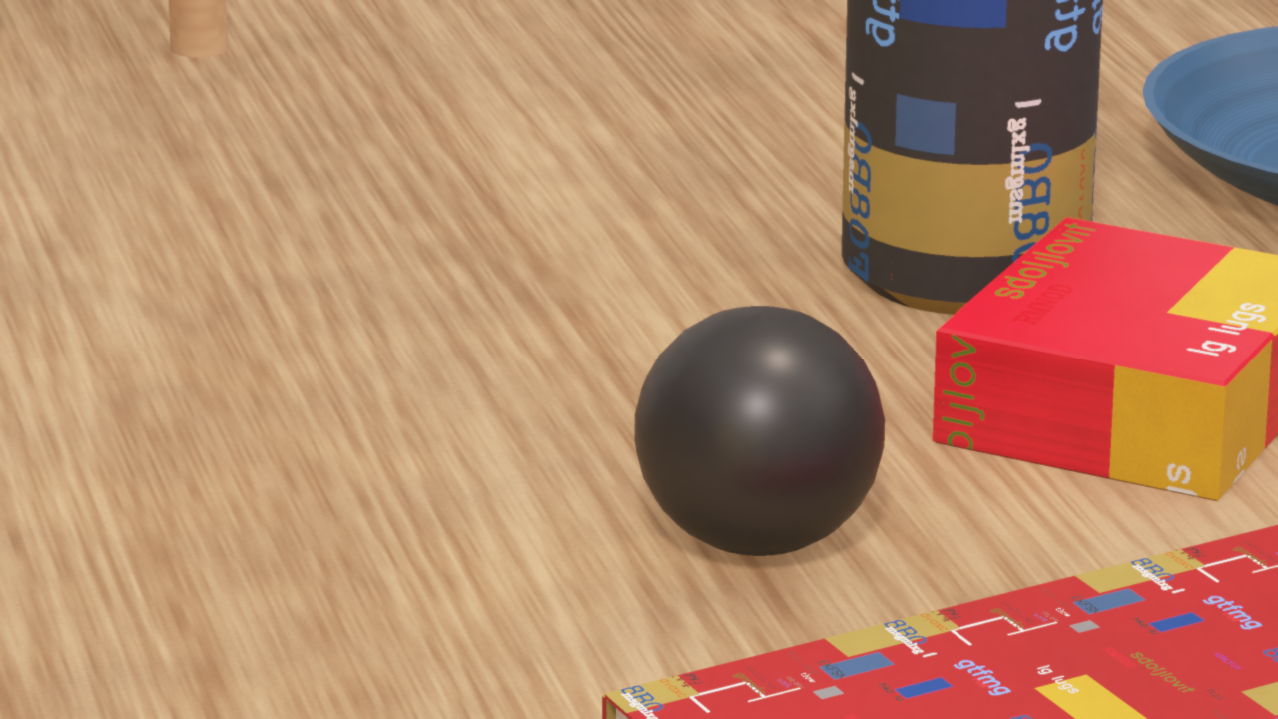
### Report the depth value at the ball at [759, 430].
94.3 centimeters

### Which is the far one, the spot at [864, 105] or the spot at [846, 679]?
the spot at [864, 105]

### How far does the ball at [759, 430] sit from the box at [1117, 359]?
10.6 centimeters

### Compared with the spot at [727, 424], is the spot at [252, 251] farther from the camera? True or false?
true

### How far apart are the spot at [1233, 174] and the spot at [864, 105] in real space, point to point?
11.6 centimeters

### What distance separates the box at [1117, 359] from the camera?
100.3 centimeters

